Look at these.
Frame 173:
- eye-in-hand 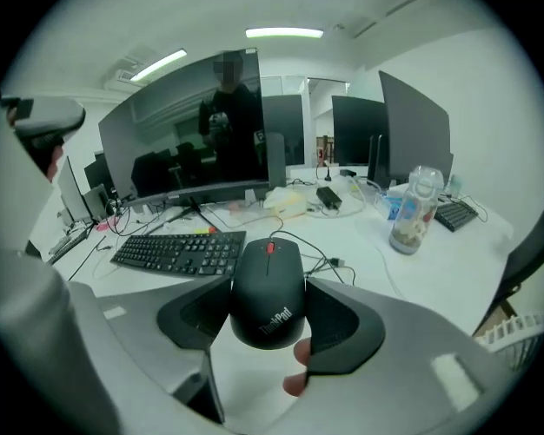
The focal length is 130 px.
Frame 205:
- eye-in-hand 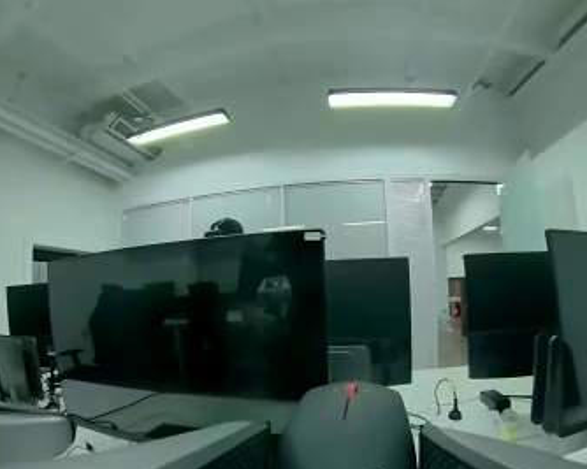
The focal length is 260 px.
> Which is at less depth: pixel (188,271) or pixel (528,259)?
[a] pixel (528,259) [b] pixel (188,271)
[b]
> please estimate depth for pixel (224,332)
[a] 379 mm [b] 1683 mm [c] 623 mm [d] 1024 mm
[a]
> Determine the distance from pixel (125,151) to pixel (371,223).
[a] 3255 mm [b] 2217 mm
[a]
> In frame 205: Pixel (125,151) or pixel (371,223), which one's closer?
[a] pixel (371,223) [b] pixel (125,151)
[a]
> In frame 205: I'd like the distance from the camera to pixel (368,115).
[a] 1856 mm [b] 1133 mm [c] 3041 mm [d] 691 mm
[c]
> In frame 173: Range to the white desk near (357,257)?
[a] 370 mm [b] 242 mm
[b]
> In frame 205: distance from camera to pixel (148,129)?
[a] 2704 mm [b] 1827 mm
[a]
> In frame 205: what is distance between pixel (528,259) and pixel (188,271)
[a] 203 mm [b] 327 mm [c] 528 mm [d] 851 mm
[d]
